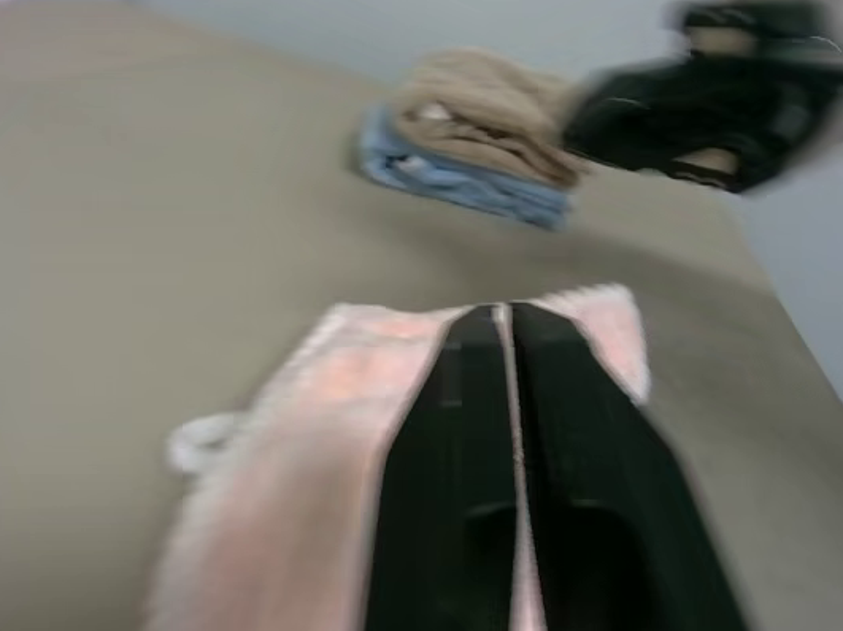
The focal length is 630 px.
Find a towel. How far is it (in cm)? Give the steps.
Pixel: (396, 164)
Opposite edges: (361, 136), (560, 227)
Size in the image = sqrt((560 - 361)**2 + (227 - 136)**2) = 219 px
Actual size ~ 15.0 cm
Distance from the camera = focal length * actual size / size in the image = 630 * 15.0 / 219 = 43.2 cm
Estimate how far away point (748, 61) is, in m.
0.202
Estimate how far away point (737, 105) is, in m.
0.209
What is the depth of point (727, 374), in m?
0.323
